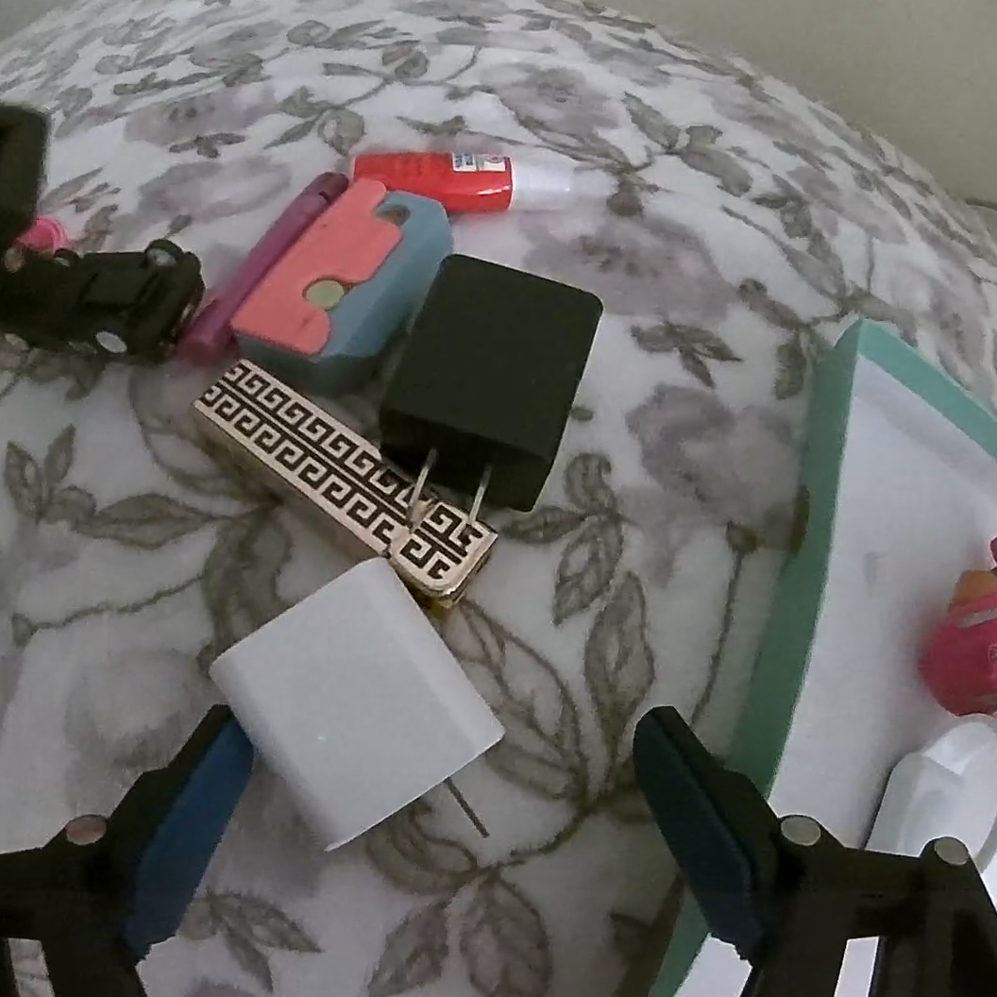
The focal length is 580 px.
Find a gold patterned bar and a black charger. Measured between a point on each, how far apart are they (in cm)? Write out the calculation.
Gold patterned bar: at (336, 474), depth ≈ 12.8 cm
Black charger: at (487, 380), depth ≈ 12.1 cm
Gap in the image plane ≈ 3.9 cm
Depth gap = 12.8 - 12.1 = 0.7 cm
Straight-line distance = sqrt(gap in the image plane^2 + depth gap^2) = sqrt(3.9^2 + 0.7^2) = 4.0 cm
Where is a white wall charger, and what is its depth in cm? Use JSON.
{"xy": [355, 719], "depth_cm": 10.0}
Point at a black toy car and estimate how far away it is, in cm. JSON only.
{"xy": [109, 304], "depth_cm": 13.2}
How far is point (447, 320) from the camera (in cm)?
12.6
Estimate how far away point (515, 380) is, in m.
0.12
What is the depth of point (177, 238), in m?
0.17
